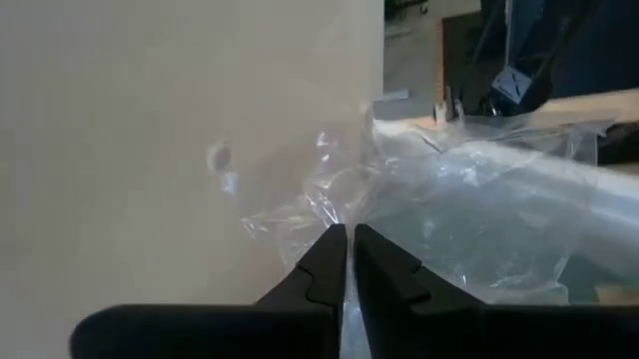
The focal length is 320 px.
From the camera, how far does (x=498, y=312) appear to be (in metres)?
0.034

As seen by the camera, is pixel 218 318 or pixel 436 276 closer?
pixel 218 318

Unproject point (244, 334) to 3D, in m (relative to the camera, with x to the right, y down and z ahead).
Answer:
(-0.008, 0.016, 0.035)

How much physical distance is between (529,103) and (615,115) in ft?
0.698

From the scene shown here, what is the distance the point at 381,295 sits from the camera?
0.073 metres

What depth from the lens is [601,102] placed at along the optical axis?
539 millimetres

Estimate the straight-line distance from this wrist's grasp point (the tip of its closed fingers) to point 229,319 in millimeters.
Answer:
78

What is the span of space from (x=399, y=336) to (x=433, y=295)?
0.010 meters

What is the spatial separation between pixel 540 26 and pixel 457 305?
413 mm

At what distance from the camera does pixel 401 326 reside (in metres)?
0.060

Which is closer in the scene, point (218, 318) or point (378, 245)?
point (218, 318)

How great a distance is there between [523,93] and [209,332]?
1.560ft

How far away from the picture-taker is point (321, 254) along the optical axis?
80 mm

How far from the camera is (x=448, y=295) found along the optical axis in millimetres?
60

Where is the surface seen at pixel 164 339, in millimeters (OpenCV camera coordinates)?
(-17, 17, 35)

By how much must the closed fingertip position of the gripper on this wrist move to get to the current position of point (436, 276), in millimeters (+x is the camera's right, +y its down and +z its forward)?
(14, 1, -41)

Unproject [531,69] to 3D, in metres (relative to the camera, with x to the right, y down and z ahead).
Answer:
(0.251, -0.136, 0.383)

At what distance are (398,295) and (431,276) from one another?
1.1 cm

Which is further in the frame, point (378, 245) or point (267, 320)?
point (378, 245)

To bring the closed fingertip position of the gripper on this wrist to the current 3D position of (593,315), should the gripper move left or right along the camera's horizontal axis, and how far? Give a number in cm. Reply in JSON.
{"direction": "right", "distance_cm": 1.9}

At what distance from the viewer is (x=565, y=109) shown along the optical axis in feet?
1.829

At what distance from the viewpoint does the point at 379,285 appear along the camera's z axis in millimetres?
73

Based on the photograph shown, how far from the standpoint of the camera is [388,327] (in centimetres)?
6.8
